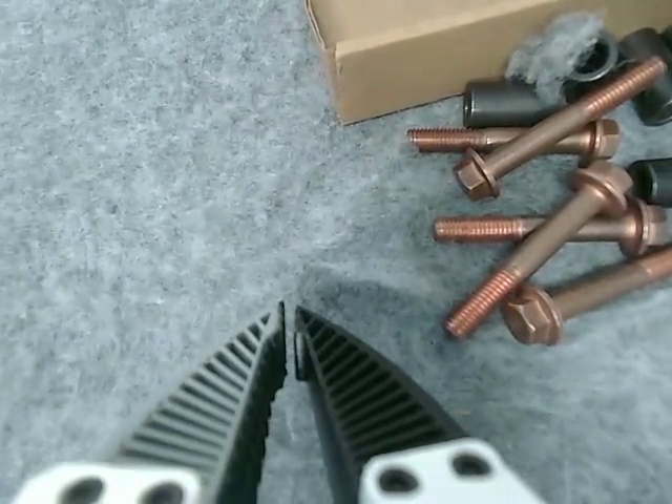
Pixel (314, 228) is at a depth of 17.4 cm.
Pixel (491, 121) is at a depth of 17.7 cm.
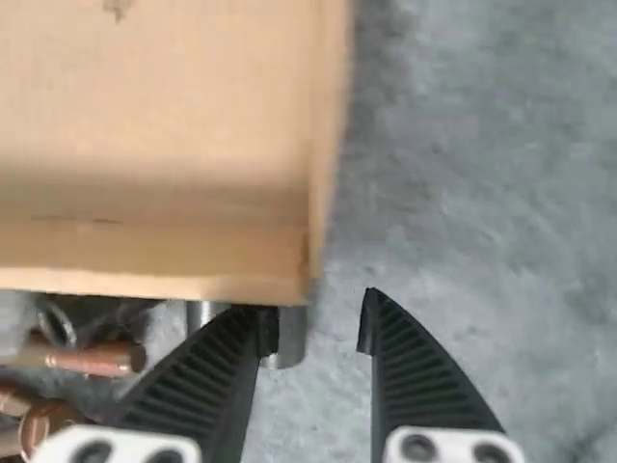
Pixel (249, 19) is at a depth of 12.4 cm.
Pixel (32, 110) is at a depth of 13.5 cm.
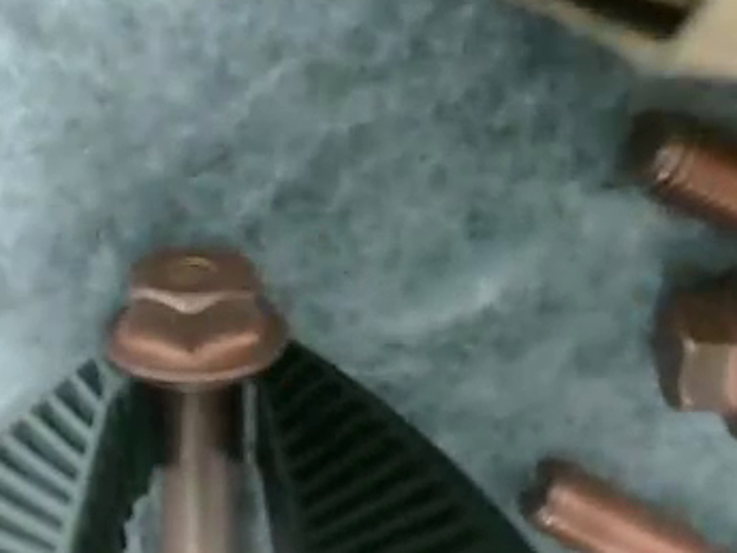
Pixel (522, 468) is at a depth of 12.6 cm.
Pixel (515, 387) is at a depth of 12.3 cm.
